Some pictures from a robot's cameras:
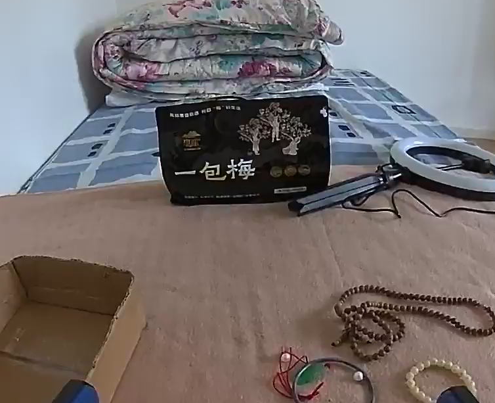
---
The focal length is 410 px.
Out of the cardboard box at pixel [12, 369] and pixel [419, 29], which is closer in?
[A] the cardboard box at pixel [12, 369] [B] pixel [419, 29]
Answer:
A
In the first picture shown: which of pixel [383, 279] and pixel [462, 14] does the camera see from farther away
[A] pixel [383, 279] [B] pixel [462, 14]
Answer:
B
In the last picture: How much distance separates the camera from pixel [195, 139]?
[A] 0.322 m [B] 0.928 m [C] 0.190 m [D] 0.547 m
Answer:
D
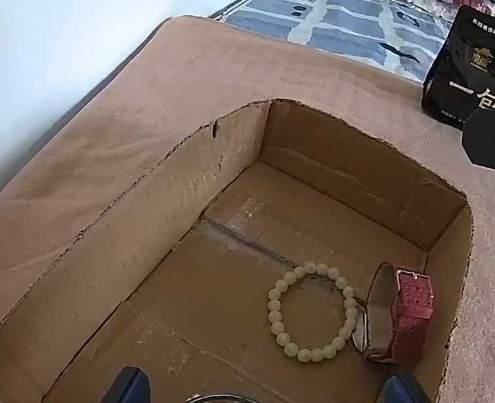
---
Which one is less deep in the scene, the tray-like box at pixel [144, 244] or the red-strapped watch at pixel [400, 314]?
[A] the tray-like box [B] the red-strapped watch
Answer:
B
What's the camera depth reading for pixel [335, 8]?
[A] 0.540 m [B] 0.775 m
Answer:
B
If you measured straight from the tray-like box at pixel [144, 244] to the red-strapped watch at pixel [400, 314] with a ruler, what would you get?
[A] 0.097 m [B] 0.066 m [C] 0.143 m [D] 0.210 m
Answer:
C
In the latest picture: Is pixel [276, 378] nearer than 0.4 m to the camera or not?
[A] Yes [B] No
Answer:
A
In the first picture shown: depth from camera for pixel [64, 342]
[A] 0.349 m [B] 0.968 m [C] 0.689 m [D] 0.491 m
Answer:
A
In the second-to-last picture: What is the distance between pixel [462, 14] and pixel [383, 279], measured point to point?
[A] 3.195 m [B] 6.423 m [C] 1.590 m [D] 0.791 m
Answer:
C
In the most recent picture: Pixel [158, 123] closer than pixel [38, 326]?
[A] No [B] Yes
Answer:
A
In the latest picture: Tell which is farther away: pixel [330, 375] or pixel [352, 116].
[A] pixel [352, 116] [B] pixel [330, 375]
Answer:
A
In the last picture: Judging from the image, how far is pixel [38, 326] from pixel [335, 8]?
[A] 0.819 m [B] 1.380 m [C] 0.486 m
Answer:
A
